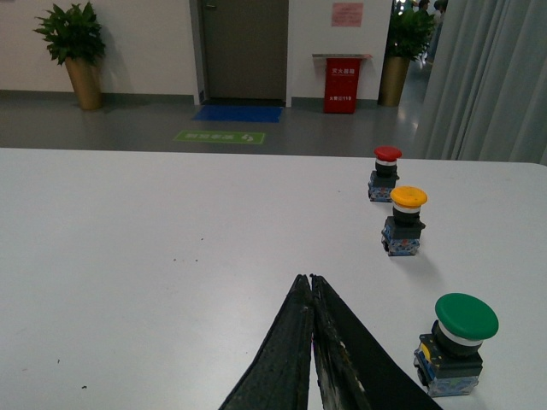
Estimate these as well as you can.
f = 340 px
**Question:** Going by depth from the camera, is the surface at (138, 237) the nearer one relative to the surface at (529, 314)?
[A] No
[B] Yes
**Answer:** A

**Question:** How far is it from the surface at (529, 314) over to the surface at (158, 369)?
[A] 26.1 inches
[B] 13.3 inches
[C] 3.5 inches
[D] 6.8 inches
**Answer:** B

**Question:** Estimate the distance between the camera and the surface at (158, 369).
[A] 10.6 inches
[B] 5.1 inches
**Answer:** A

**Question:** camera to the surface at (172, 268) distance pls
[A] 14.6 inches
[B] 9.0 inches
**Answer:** A

